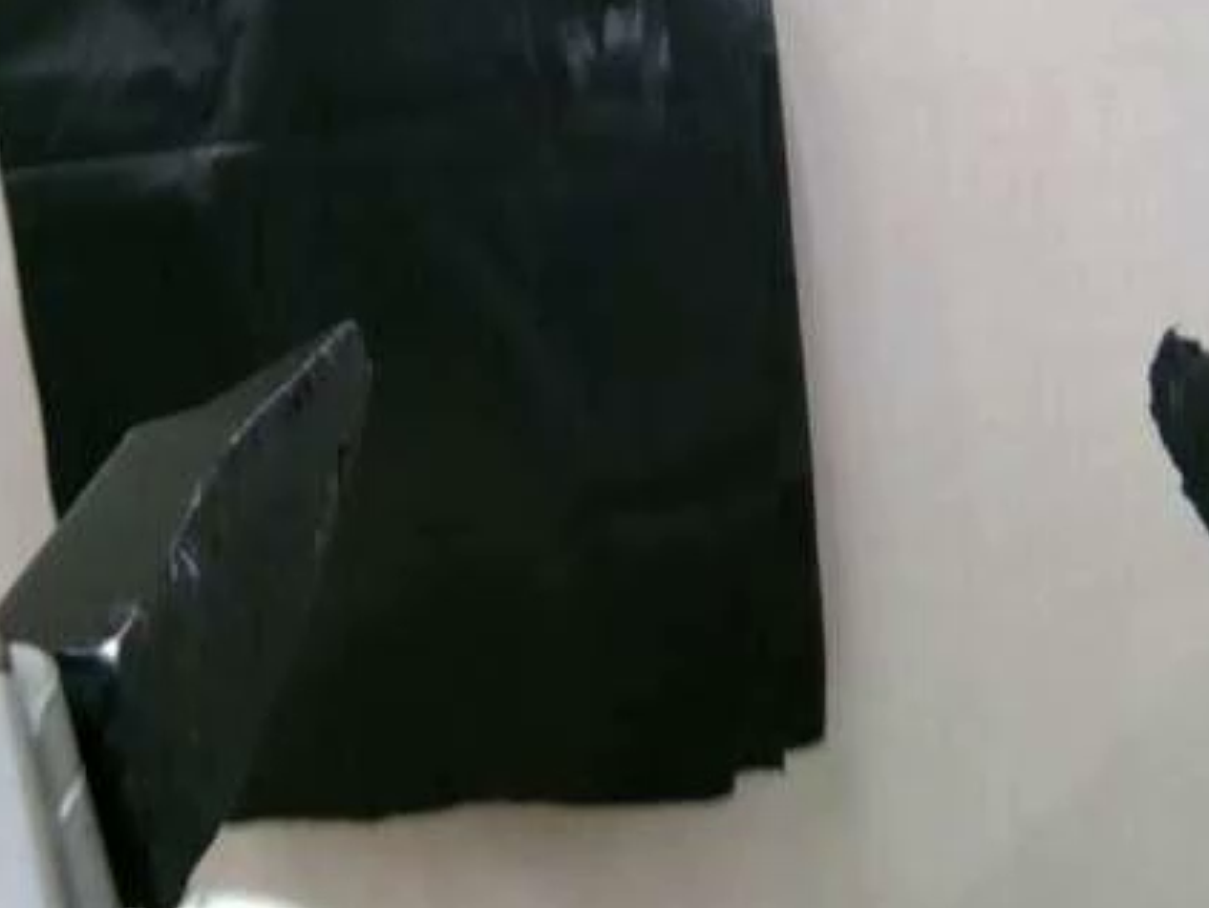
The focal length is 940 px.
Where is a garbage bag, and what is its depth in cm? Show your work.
Location: (439, 93)
Opposite edges: (19, 260), (787, 196)
Apparent size = sqrt((787 - 19)^2 + (260 - 196)^2) = 771 px
Actual size: about 31.8 cm
Distance = focal length * actual size / apparent size = 940 * 31.8 / 771 = 38.8 cm
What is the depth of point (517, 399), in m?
0.380
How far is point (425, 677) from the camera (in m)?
0.418
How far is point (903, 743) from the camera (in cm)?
46.2
